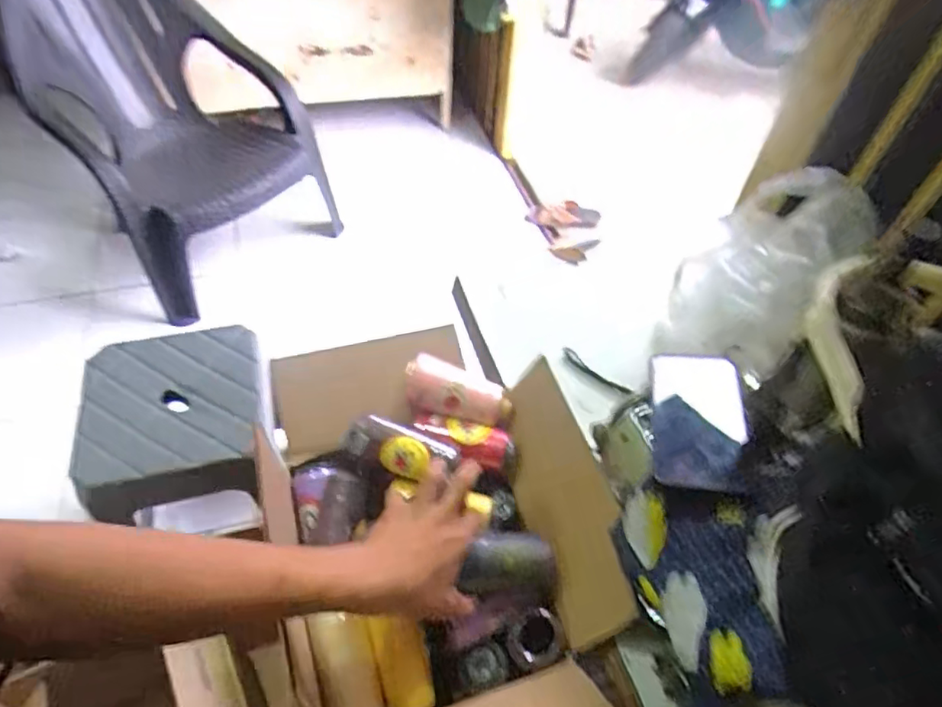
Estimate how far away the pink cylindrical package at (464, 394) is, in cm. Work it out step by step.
Endpoints: (405, 370), (509, 415)
True span ≈ 12.4 cm
Apparent span = sqrt((509 - 405)^2 + (415 - 370)^2) = 113 px
Focal length ≈ 600 px
Distance from the camera = focal length * true span / apparent span = 600 * 12.4 / 113 = 65.8 cm
